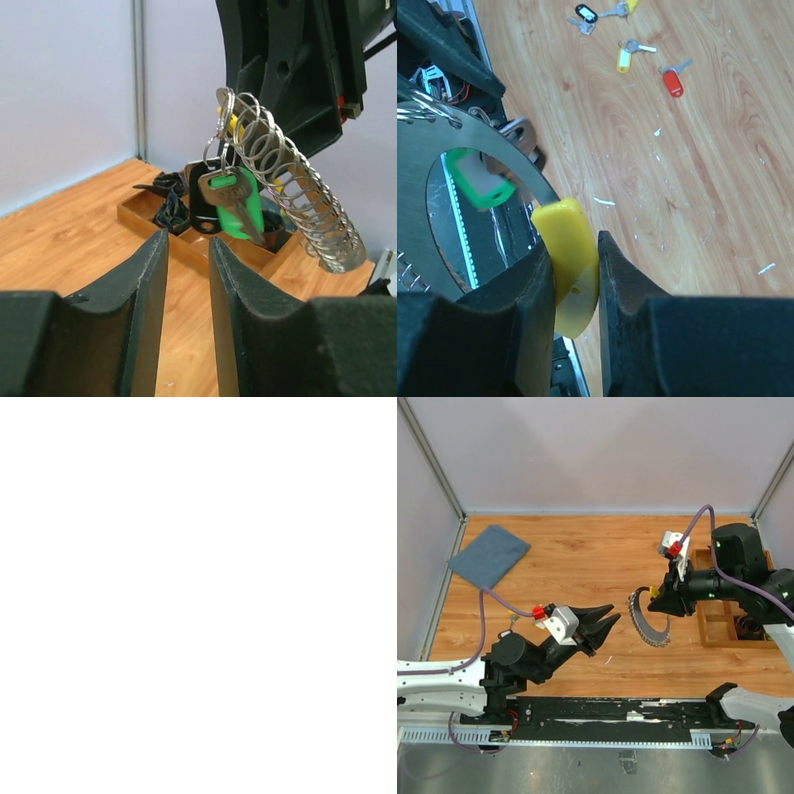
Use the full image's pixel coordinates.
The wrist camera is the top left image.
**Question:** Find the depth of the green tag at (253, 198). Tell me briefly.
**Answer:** About 6 inches from the camera.

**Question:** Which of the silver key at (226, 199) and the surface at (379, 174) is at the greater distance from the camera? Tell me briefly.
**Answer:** Farther: the surface at (379, 174)

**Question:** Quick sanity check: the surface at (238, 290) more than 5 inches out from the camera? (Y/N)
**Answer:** N

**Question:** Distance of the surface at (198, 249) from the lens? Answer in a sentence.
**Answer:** Its depth is about 26 inches.

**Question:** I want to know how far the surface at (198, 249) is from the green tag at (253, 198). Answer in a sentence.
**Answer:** It's about 21 inches.

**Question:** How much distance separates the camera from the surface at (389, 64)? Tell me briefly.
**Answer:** Roughly 23 inches from the viewpoint.

